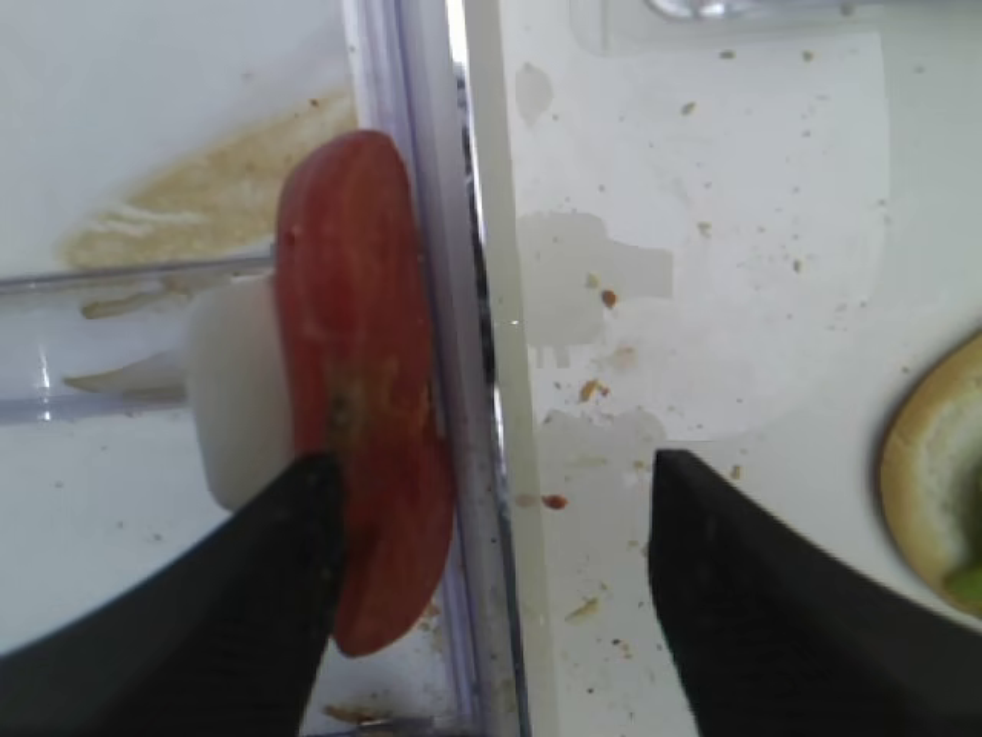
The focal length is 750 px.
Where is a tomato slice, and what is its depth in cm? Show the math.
Pixel: (356, 329)
Opposite edges: (331, 143), (397, 637)
Size in pixels = √((397 − 331)² + (637 − 143)²) = 498 px
Physical size ≈ 9.3 cm
Depth = focal length × physical size ÷ size in pixels = 750 × 9.3 ÷ 498 = 14.0 cm
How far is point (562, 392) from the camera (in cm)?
18.5
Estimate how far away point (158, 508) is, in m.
0.193
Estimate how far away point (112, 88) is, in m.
0.165
